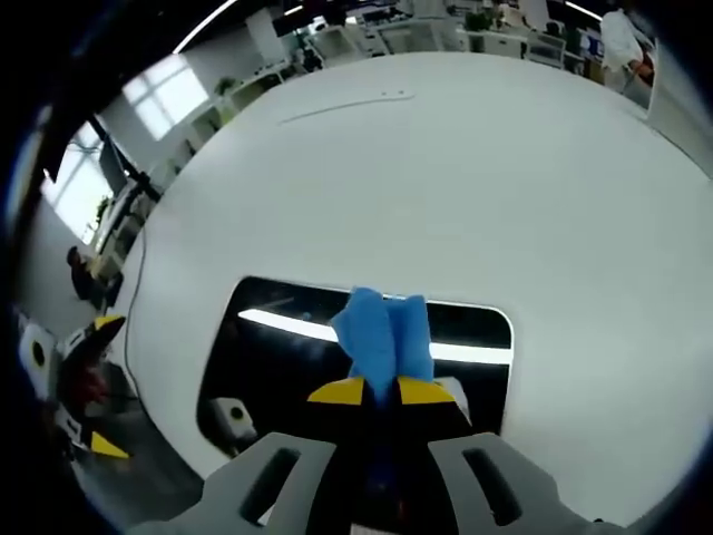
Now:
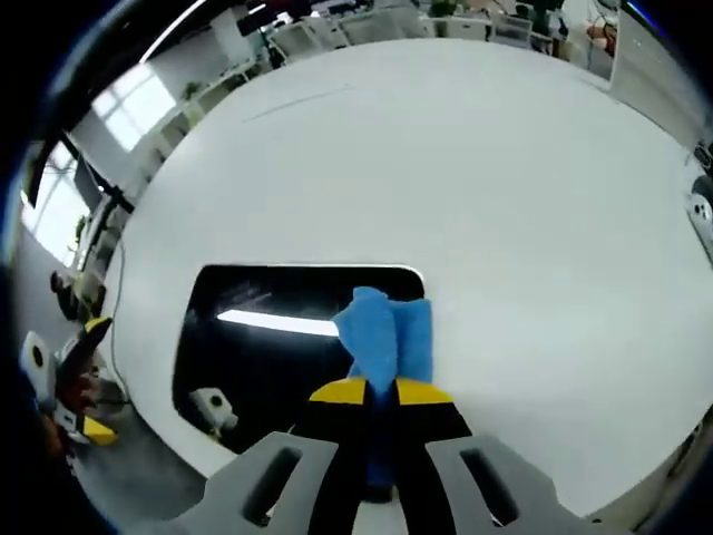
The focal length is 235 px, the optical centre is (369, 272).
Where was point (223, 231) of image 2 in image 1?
[257, 235]
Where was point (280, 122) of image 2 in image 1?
[320, 126]
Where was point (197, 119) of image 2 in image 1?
[230, 116]
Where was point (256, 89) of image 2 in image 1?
[292, 91]
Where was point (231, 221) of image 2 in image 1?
[266, 225]
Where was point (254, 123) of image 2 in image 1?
[291, 125]
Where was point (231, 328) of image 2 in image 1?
[263, 344]
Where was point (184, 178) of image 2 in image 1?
[213, 174]
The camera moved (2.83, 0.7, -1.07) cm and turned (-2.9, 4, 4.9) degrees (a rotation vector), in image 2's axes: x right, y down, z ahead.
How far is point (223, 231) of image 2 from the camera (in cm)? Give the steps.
Match in image 1: (257, 235)
Lens distortion: too large to triangulate
Estimated depth ≈ 22.8 cm
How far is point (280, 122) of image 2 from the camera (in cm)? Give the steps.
Match in image 1: (320, 126)
Lens distortion: too large to triangulate
Estimated depth ≈ 32.8 cm
